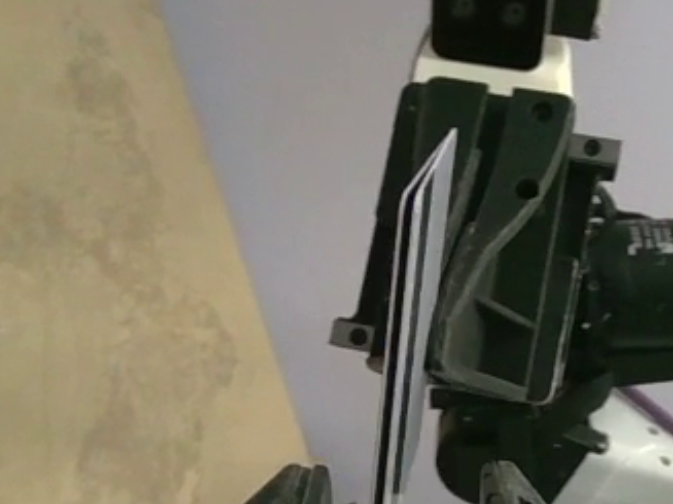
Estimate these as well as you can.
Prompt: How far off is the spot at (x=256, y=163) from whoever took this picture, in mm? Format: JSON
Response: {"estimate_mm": 843}

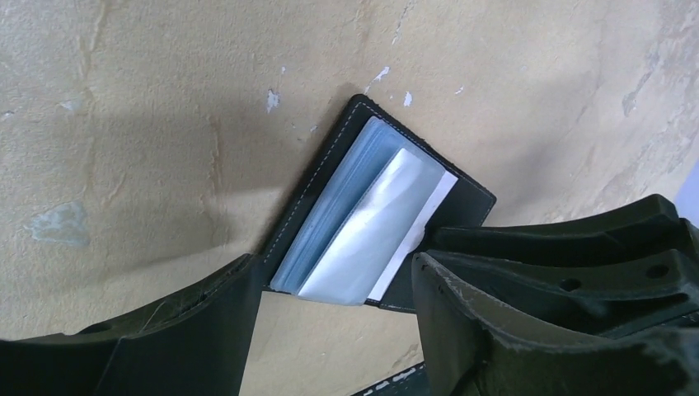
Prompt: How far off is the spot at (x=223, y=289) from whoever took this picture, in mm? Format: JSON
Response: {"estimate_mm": 102}

